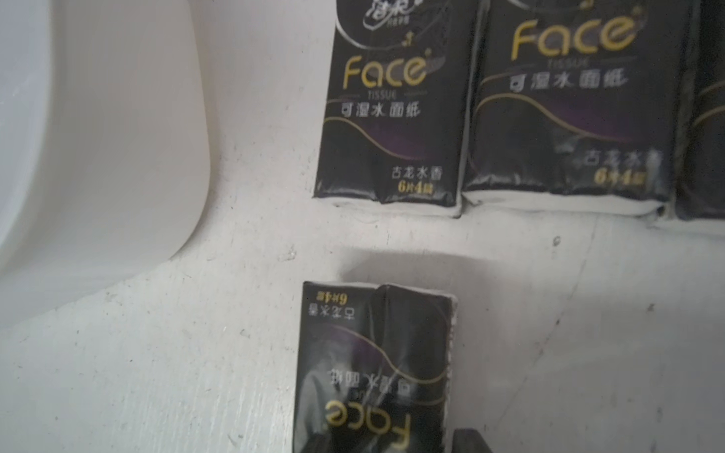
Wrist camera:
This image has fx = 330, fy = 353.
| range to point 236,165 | 14.2cm |
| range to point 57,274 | 10.3cm |
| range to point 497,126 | 8.5cm |
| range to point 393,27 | 10.1cm |
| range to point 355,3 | 10.8cm |
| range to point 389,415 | 7.8cm |
